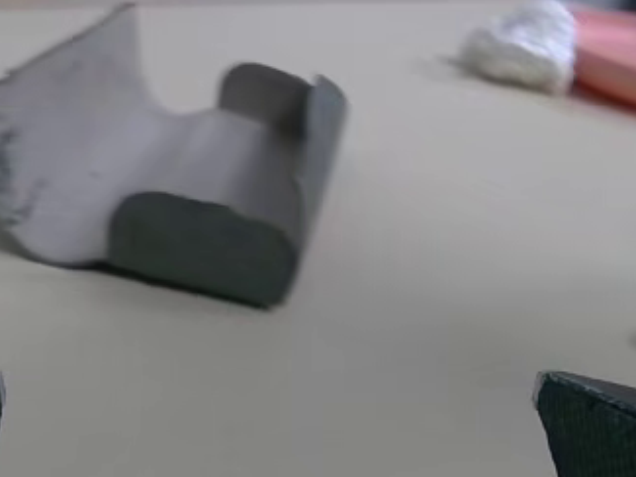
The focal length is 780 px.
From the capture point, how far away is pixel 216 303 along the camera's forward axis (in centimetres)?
21.7

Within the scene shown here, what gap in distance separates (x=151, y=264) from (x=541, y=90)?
35.6cm

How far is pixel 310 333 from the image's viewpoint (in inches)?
8.36

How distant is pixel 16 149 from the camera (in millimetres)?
232

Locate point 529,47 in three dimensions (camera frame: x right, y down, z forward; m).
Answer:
(0.121, -0.110, 0.492)

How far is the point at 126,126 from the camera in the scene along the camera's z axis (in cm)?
32.1

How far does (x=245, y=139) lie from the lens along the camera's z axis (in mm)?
334

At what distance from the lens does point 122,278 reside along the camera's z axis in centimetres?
21.9

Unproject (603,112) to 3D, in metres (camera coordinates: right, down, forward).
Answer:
(0.163, -0.071, 0.487)

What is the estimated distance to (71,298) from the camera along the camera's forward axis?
0.672ft

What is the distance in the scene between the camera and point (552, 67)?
1.636 feet

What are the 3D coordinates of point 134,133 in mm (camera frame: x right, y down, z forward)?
(-77, -43, 319)

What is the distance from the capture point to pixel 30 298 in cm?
20.0
